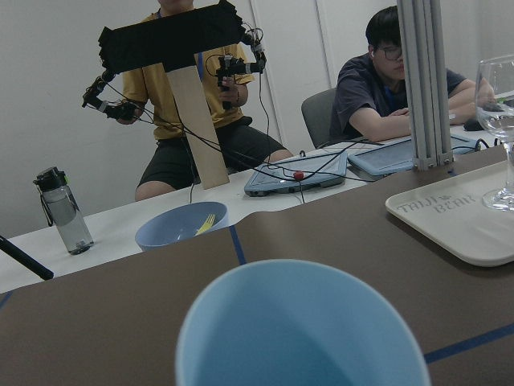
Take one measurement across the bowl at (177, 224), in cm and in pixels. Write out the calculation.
True size ~ 19.6 cm
Edges: (135, 236), (227, 210)
Size in the image = sqrt((227 - 135)**2 + (236 - 210)**2) = 96 px
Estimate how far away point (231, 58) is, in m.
1.32
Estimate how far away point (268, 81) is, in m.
2.49
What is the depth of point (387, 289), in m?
0.42
